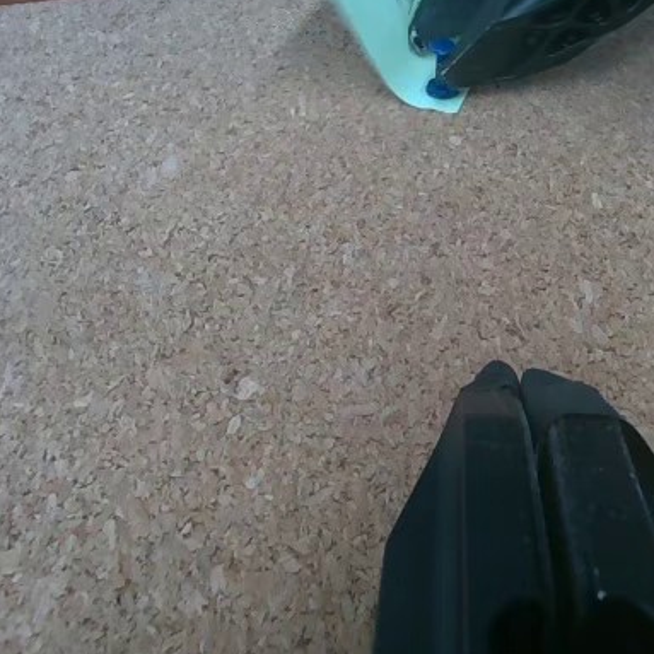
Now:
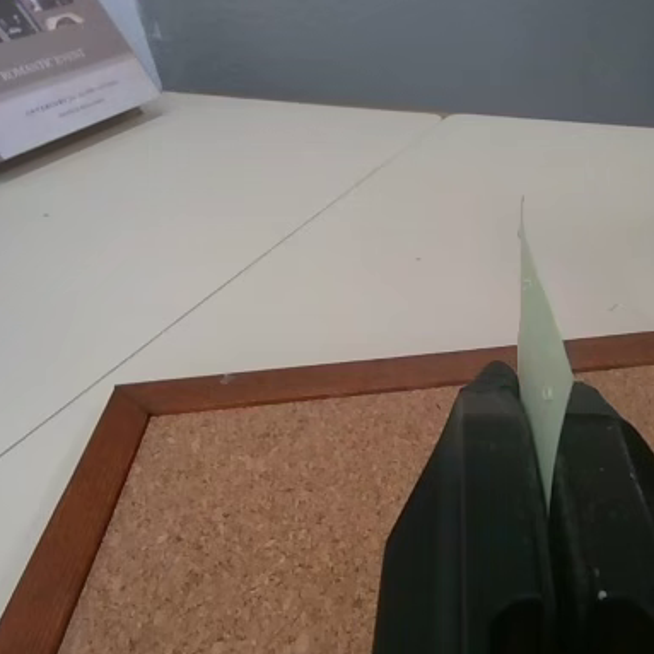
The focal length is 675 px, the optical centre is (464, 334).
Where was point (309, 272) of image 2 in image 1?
out of view
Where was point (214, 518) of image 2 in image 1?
[63, 82]
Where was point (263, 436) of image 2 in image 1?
[118, 16]
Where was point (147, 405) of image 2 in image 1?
out of view
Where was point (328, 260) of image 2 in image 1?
out of view
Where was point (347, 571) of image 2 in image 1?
[221, 109]
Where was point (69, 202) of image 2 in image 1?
out of view
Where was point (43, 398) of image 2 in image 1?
out of view
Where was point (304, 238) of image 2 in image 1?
out of view
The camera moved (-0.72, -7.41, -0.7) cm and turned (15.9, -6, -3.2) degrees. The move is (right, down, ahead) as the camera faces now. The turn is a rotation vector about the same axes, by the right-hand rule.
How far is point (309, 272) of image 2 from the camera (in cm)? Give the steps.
In image 1: out of view, so can't triangulate
Depth by eye ≈ 34.0 cm
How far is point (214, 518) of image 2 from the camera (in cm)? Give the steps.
In image 1: (63, 82)
Lens distortion: too large to triangulate
Depth by eye ≈ 19.9 cm
